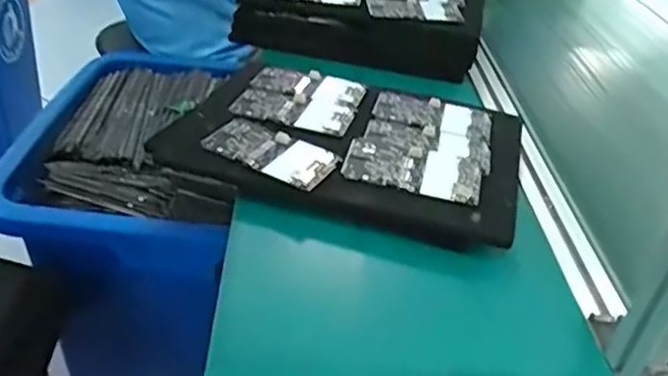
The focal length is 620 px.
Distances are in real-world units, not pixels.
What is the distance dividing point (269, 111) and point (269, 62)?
0.127 meters

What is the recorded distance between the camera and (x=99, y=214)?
0.697 metres

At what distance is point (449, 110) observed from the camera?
0.716m

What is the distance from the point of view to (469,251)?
54.9 cm

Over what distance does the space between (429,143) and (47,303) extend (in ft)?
1.644

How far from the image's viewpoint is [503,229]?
1.833 feet

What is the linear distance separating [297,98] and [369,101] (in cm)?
8.3

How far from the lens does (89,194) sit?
751mm

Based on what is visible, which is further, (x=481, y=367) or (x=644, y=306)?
(x=481, y=367)

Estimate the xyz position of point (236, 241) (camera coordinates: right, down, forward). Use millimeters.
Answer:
(-87, 47, 549)

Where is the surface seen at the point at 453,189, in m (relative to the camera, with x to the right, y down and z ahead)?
(0.113, 0.001, 0.583)

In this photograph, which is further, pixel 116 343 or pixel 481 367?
pixel 116 343

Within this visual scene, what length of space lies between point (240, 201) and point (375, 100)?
222 millimetres

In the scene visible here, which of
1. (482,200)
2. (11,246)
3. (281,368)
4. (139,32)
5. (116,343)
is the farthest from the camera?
(139,32)

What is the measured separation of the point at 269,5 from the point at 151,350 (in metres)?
0.501

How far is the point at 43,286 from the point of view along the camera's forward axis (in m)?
0.753

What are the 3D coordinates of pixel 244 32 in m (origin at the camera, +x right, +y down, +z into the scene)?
(-0.126, -0.218, 0.867)

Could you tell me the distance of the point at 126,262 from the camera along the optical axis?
747mm

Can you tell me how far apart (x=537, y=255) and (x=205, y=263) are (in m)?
0.405

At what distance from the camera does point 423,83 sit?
34.45 inches

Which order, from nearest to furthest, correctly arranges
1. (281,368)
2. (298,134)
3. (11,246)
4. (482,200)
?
(281,368), (482,200), (298,134), (11,246)

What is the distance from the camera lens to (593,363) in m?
0.460

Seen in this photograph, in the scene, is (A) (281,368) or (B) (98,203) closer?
(A) (281,368)
